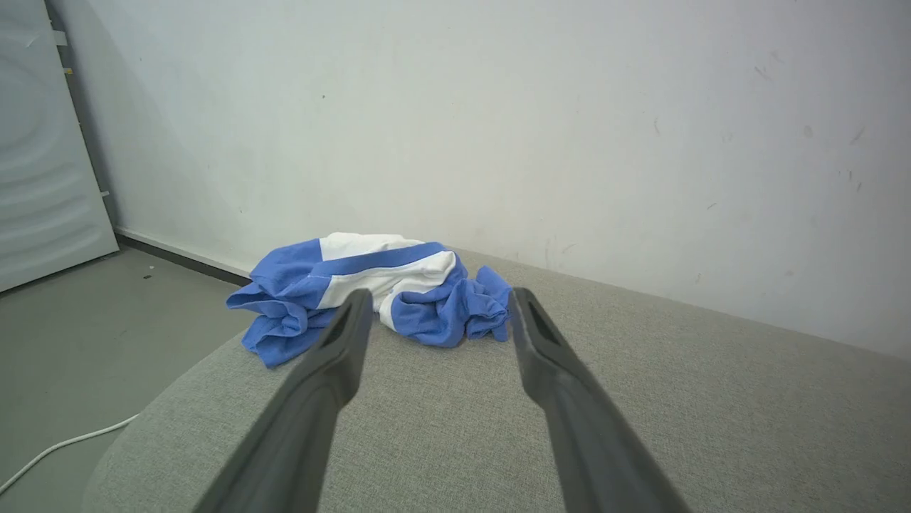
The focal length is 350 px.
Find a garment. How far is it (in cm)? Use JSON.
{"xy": [435, 305], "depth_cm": 36.8}
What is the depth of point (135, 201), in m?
1.15
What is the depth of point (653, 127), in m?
0.55
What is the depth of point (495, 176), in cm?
67.7
